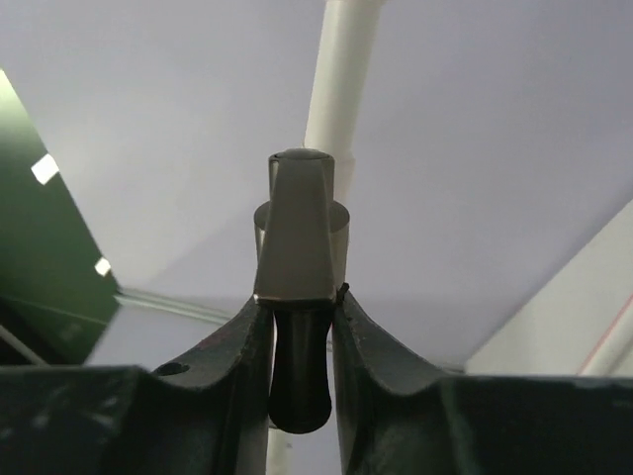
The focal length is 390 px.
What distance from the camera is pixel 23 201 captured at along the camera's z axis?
1312mm

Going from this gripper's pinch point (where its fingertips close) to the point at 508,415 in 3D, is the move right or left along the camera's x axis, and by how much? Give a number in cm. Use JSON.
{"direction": "right", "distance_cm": 2.0}

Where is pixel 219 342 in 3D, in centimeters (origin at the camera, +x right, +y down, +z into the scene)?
(-2.2, 2.3, 8.9)

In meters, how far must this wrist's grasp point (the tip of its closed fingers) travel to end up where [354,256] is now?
0.600

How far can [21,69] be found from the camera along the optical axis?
574mm

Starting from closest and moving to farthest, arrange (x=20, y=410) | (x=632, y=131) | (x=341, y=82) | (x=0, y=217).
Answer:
1. (x=20, y=410)
2. (x=341, y=82)
3. (x=632, y=131)
4. (x=0, y=217)

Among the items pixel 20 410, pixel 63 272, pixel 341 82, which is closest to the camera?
pixel 20 410

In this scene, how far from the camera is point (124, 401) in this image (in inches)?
1.28

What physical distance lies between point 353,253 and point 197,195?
0.308 m

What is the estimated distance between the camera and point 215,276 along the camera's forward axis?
2.947 feet

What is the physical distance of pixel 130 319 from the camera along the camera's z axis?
1015 mm

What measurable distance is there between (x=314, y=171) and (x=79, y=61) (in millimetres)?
562

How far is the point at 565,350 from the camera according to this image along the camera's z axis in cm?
56.9

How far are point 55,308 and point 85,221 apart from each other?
4.467 ft

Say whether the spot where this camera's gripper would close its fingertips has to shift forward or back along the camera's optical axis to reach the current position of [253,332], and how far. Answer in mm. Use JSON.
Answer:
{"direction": "back", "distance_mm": 53}

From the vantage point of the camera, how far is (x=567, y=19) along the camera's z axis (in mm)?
384

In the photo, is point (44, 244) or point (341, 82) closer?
point (341, 82)

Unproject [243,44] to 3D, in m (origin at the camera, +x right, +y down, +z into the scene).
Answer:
(-0.090, -0.242, 0.475)

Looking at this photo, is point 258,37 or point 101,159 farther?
point 101,159

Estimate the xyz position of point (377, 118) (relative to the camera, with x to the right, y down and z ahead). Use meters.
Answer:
(0.081, -0.163, 0.514)

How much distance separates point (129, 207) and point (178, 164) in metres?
0.192

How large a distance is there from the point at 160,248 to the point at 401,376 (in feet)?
2.857

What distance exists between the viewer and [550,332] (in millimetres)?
620

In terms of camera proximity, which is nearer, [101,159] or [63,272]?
[101,159]

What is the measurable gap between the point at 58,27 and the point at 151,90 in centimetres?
13.4

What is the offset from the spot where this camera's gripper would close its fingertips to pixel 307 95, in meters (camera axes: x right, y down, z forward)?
(-0.009, -0.212, 0.361)

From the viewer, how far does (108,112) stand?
59.9 cm
